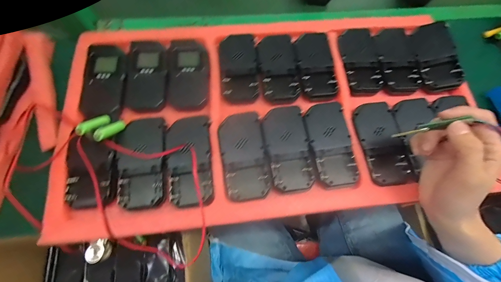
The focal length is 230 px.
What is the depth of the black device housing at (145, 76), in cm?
33.8
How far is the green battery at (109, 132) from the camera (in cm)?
28.1
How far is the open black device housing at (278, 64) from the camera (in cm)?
35.5
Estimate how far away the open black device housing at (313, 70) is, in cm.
35.8
